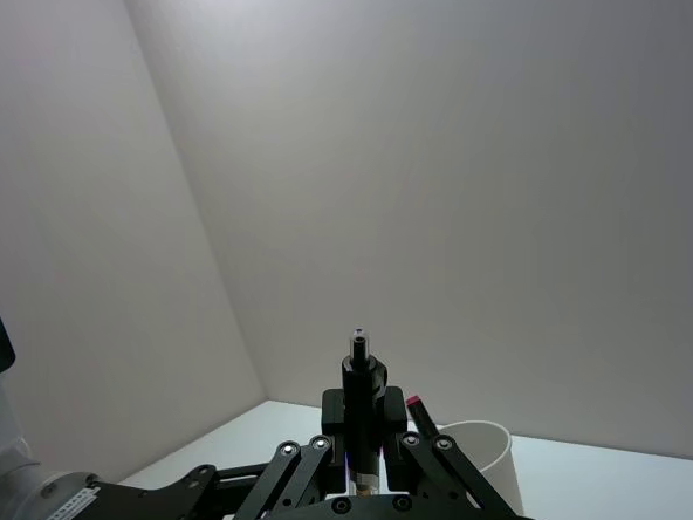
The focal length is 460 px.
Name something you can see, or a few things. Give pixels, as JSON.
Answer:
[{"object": "white cup", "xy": [479, 453]}]

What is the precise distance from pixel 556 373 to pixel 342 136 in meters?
0.401

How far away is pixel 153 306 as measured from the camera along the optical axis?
90.9cm

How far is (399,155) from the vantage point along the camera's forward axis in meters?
0.574

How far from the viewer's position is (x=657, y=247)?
15.72 inches

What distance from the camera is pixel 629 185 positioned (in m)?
0.401

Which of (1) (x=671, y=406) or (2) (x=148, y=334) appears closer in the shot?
(1) (x=671, y=406)

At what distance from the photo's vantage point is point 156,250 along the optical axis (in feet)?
3.030

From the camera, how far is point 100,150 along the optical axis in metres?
0.873

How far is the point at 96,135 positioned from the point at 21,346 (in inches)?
15.77

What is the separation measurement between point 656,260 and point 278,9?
0.570 meters

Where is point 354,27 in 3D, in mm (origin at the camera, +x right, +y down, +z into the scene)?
(9, -285, 565)

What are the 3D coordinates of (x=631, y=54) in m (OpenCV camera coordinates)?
(0.232, -0.168, 0.372)

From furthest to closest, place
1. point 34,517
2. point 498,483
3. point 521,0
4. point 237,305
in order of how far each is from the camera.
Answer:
point 237,305, point 521,0, point 498,483, point 34,517

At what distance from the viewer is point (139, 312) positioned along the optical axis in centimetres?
89.0

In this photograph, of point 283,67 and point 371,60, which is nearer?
point 371,60

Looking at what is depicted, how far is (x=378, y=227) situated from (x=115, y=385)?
23.20 inches

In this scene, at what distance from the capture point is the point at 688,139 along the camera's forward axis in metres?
0.361
